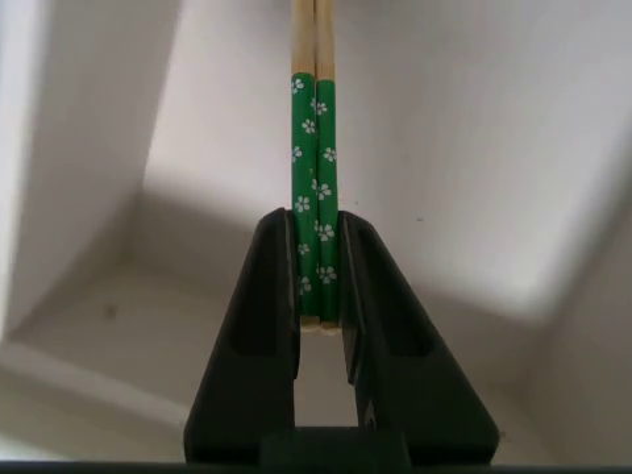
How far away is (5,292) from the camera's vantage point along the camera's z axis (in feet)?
0.632

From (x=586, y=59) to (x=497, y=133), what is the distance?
6.9 centimetres

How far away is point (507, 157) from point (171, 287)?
25.9cm

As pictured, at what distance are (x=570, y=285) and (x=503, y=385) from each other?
88mm

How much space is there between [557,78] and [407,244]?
147 mm

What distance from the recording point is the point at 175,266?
32.2cm

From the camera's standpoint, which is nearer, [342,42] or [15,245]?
[15,245]

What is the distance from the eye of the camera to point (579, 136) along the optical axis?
303 mm

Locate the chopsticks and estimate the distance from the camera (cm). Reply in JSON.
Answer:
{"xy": [312, 132], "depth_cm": 14.5}

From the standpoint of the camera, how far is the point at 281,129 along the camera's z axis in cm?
30.4

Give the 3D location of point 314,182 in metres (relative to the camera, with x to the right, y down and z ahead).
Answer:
(-0.001, -0.018, 0.139)

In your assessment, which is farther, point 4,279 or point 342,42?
point 342,42

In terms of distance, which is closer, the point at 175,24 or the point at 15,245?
the point at 15,245

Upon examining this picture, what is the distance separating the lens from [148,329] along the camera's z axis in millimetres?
266

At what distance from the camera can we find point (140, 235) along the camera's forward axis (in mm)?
316

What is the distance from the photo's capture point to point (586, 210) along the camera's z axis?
0.305 metres

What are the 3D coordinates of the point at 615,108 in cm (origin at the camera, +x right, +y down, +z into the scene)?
(19.3, -8.3, 29.3)

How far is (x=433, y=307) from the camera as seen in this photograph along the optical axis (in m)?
0.328
